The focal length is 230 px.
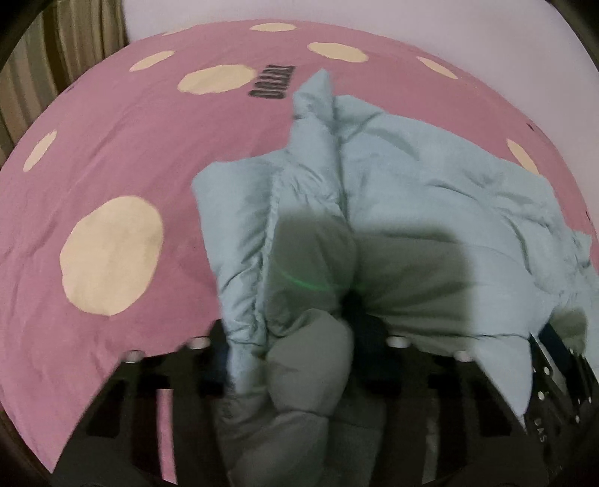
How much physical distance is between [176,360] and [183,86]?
313 mm

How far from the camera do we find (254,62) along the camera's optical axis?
261 millimetres

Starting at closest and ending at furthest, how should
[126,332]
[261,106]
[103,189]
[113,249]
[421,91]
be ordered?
1. [126,332]
2. [113,249]
3. [103,189]
4. [261,106]
5. [421,91]

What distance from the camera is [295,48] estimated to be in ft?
0.977

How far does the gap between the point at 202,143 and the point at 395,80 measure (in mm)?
296

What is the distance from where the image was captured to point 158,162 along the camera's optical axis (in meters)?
0.163

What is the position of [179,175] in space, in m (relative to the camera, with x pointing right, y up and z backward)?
(-0.091, 0.052, -0.157)

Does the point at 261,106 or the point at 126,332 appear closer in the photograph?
the point at 126,332

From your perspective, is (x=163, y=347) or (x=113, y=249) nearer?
(x=163, y=347)

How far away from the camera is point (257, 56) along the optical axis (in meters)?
0.273

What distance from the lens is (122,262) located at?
121 millimetres

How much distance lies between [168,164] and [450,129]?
1.040 ft

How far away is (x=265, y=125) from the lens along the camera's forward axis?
190mm

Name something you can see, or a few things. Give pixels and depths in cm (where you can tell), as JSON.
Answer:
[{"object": "bed", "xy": [123, 142], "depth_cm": 17.5}, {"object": "striped curtain", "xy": [63, 45]}, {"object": "pale blue puffer jacket", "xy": [412, 180]}]

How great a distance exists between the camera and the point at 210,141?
17.6cm

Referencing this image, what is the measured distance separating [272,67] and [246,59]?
0.056 metres

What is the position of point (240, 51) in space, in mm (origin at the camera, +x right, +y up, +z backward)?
(-98, 324, -285)

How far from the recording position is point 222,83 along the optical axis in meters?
0.228
